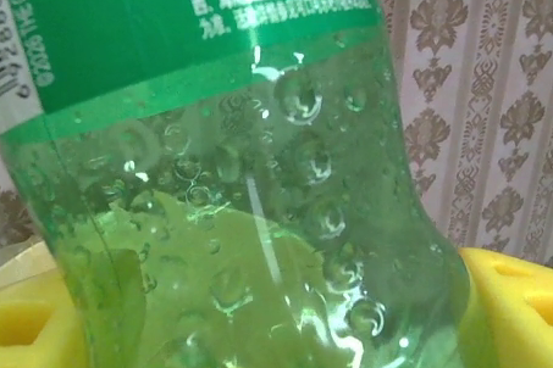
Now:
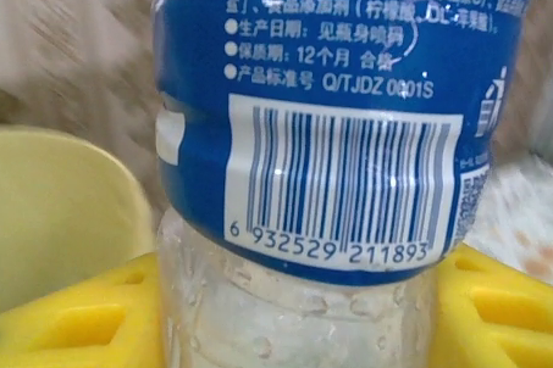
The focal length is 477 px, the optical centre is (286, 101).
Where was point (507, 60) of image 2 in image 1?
moved
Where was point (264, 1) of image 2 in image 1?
out of view
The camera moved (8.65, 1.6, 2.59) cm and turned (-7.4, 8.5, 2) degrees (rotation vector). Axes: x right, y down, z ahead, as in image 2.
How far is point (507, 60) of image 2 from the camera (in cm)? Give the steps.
In image 1: it moved, so can't triangulate
Depth ≈ 6.6 cm
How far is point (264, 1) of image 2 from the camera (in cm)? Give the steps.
In image 1: out of view, so can't triangulate
Depth ≈ 5.6 cm
